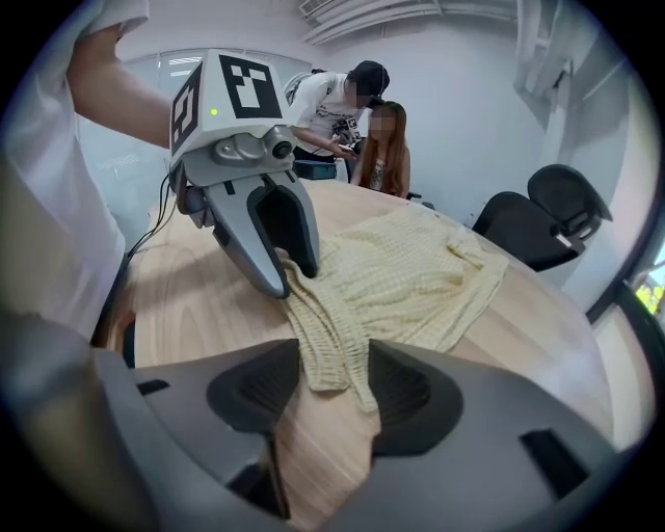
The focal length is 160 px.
**The pants at pixel x=416, y=280 is how far from the spot at x=399, y=189?
A: 988 millimetres
B: 626 millimetres
C: 252 millimetres
D: 397 millimetres**
A: 988 millimetres

**From the camera, how far is the spot at x=399, y=189?
A: 541 millimetres
B: 931 millimetres**
B: 931 millimetres

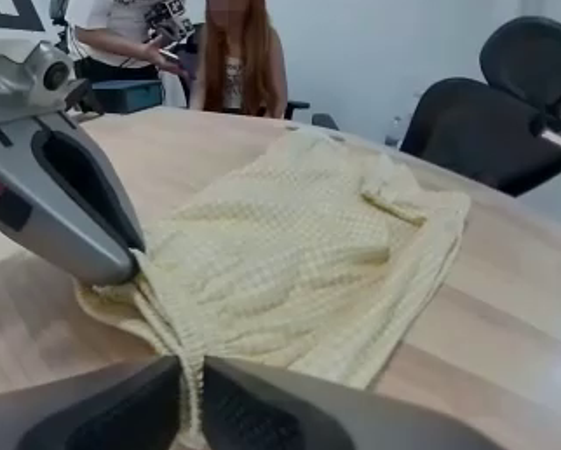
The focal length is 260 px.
**The pants at pixel x=304, y=248 is how far from the spot at x=340, y=211?
A: 48 millimetres
B: 74 millimetres**
B: 74 millimetres

**From the camera, how far is the pants at pixel x=304, y=248?
A: 188 millimetres
B: 134 millimetres**
A: 188 millimetres

